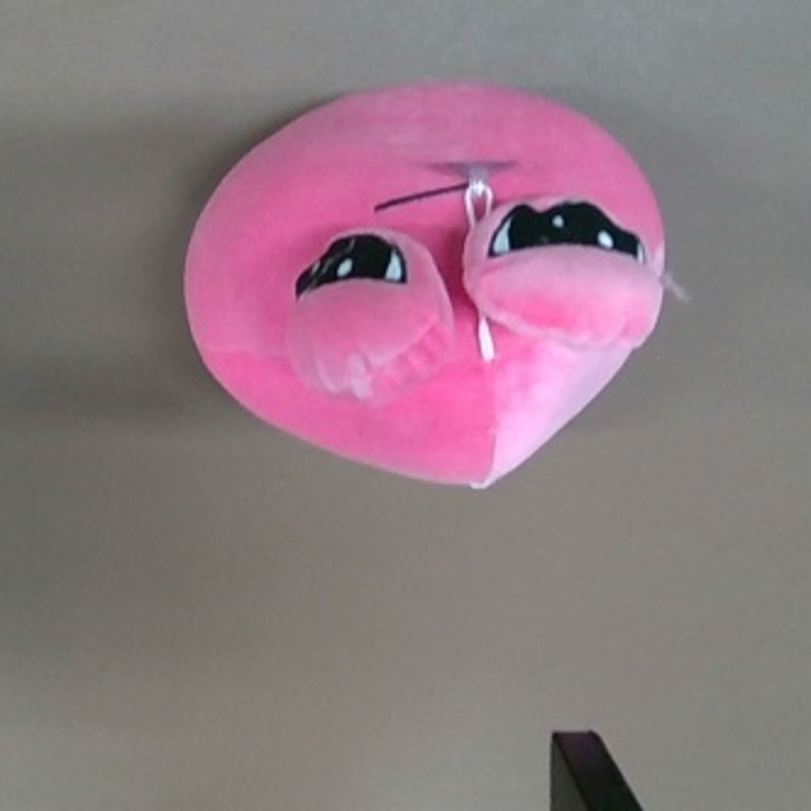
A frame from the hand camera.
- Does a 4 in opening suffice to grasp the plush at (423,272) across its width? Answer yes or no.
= No.
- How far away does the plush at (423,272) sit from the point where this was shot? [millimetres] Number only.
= 266
